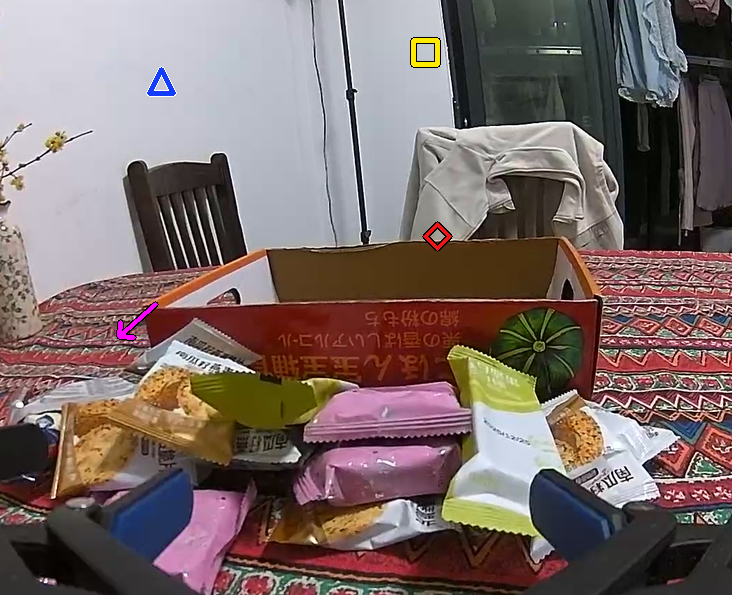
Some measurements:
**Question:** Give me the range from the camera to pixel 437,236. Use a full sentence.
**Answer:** In this image, the depth of pixel 437,236 is roughly 129.4 centimeters.

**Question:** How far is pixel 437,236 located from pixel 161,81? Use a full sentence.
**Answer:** The 3D distance between pixel 437,236 and pixel 161,81 comes to 79.5 centimeters.

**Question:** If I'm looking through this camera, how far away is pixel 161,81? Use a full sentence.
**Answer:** The z-distance from the camera to pixel 161,81 is 112.5 centimeters.

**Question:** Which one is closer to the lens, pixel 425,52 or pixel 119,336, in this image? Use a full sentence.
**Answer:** Of pixel 425,52 and pixel 119,336, nearest the camera position is pixel 119,336.

